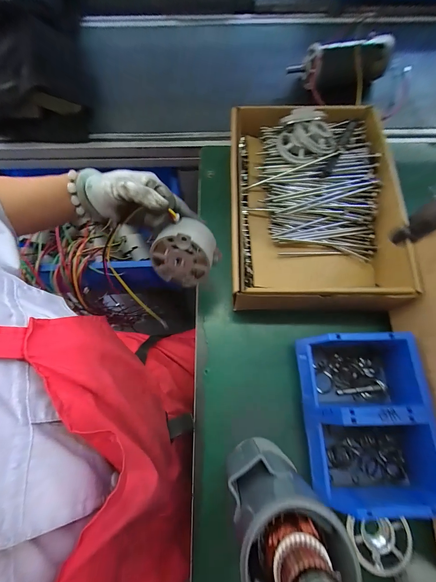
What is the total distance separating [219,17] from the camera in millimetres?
726

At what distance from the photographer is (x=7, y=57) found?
0.593 meters

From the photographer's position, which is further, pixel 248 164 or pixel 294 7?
pixel 294 7

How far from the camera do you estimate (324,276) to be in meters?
0.429

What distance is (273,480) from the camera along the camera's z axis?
0.754 ft

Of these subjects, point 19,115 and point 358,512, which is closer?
point 358,512

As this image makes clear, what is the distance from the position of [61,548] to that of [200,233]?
11.77 inches

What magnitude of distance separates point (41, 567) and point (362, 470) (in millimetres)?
392

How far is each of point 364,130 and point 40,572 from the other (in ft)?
2.234

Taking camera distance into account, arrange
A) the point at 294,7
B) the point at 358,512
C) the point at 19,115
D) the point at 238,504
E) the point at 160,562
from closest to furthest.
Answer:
the point at 238,504 < the point at 358,512 < the point at 160,562 < the point at 19,115 < the point at 294,7

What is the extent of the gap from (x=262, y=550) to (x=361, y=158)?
1.788 feet

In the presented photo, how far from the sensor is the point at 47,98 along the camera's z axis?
21.77 inches

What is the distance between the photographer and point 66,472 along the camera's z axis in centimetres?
18.1

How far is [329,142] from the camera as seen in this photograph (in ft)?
1.437

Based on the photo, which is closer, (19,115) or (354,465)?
(354,465)

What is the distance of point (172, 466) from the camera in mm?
379

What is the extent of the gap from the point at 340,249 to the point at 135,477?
42.8cm

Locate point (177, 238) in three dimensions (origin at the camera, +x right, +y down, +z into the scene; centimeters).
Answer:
(-4.9, -6.3, 31.0)

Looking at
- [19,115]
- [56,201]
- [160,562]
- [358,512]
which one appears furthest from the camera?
[19,115]

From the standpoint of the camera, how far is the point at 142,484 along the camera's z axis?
0.230 meters

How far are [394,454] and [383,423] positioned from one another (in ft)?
0.325

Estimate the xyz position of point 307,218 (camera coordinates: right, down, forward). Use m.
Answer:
(0.156, -0.125, 0.442)

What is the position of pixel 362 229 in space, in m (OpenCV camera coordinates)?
(0.254, -0.107, 0.447)
